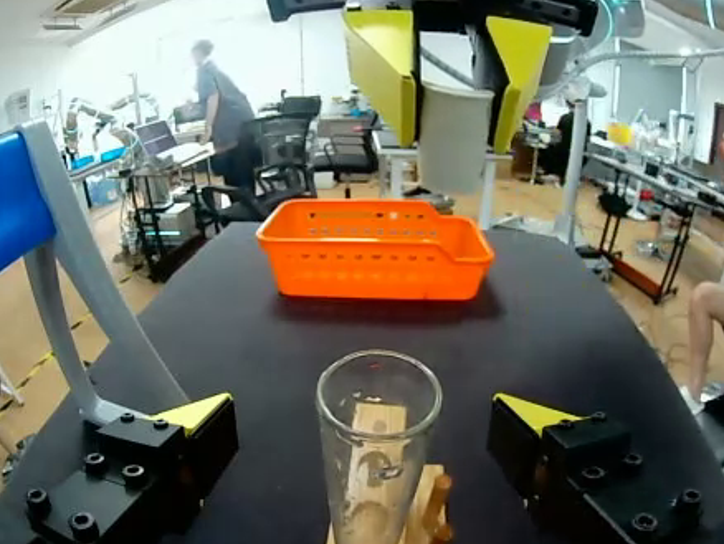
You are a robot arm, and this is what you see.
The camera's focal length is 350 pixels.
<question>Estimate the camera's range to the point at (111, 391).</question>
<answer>0.30 m</answer>
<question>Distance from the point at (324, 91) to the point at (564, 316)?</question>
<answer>5.02 m</answer>
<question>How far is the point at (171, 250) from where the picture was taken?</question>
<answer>2.19 m</answer>
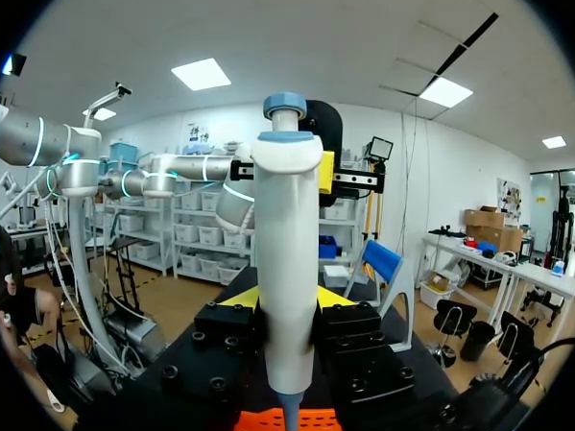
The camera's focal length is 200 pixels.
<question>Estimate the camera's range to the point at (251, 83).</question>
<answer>2.20 m</answer>
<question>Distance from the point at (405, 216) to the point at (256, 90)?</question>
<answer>2.76 m</answer>
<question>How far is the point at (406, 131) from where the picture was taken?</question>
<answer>2.52 m</answer>
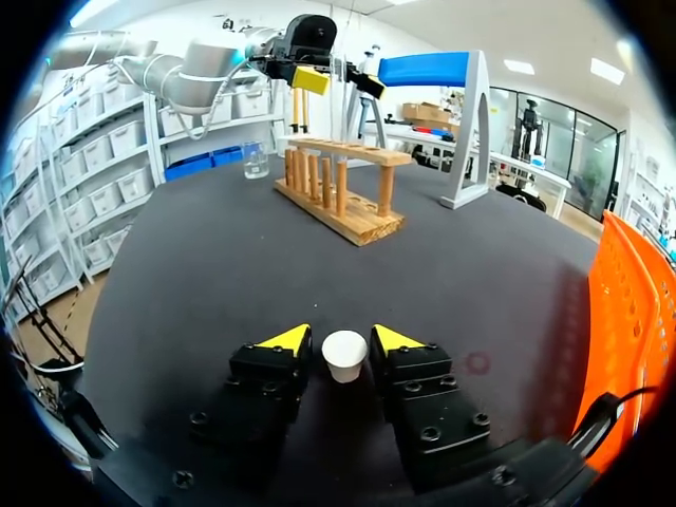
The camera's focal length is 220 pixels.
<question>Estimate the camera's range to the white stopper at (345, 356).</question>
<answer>0.09 m</answer>
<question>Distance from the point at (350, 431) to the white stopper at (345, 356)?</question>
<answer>0.04 m</answer>
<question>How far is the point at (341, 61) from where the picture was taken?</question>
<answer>0.20 m</answer>
